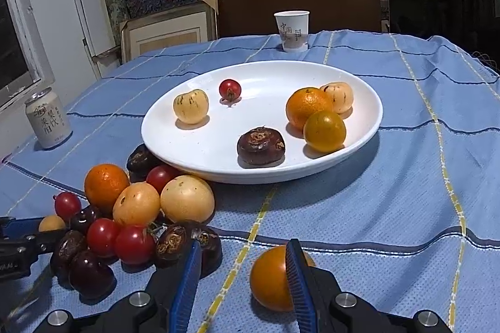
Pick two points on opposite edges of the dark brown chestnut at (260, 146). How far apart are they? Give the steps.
True size ≈ 4.0 cm
Endpoints: (238, 154), (282, 139)
Size in the image = √((282 - 238)² + (154 - 139)²) = 46 px
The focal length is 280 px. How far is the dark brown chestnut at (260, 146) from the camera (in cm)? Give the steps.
Depth = focal length · true size / size in the image = 280 · 4.0 / 46 = 24.3 cm
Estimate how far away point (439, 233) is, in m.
0.155
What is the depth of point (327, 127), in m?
0.227
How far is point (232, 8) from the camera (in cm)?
126.0
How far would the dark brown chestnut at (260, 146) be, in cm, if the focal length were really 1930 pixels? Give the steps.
Depth = focal length · true size / size in the image = 1930 · 4.0 / 46 = 167.8 cm
